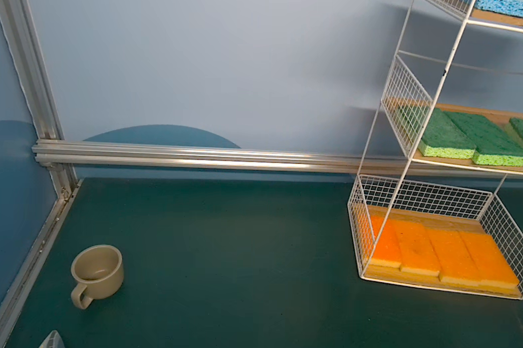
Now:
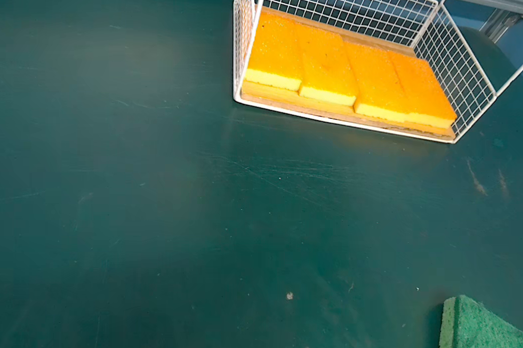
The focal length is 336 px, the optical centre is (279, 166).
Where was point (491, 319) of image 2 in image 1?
out of view
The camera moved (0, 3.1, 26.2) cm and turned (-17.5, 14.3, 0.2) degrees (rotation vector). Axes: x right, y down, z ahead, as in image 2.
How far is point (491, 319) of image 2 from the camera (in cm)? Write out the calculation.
Same point in image 1: out of view, so can't triangulate
Depth ~ 28.4 cm
